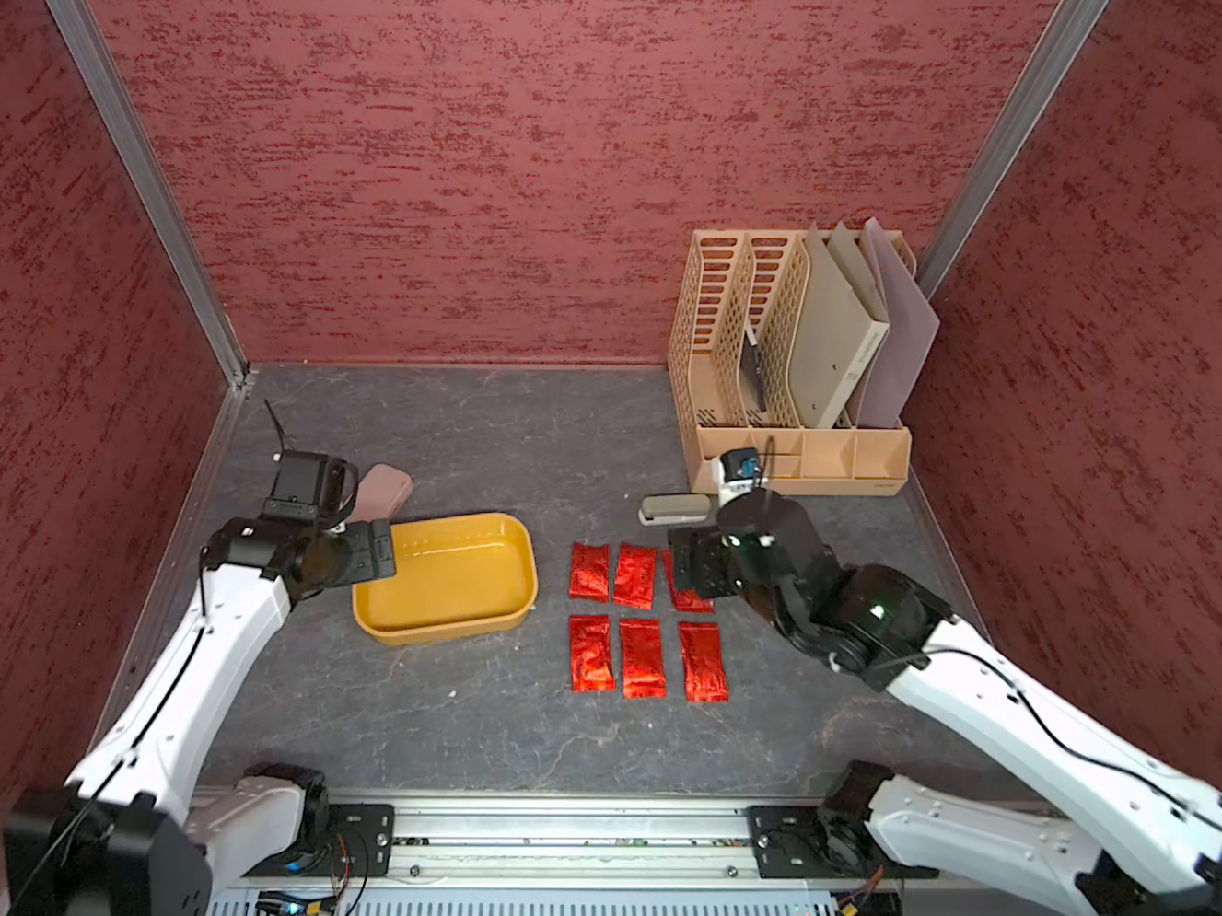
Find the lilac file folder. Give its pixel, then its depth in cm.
(890, 390), 102.8 cm
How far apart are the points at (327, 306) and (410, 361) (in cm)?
18.2
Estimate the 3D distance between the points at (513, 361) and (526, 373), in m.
0.049
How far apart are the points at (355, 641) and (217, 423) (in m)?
0.540
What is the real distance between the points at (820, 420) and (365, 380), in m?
0.776
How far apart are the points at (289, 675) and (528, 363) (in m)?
0.679
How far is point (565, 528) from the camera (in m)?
1.028
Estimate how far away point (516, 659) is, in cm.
89.4
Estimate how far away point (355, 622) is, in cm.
85.6
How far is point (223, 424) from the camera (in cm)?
121.5
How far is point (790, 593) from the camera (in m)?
0.527
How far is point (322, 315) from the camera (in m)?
1.183
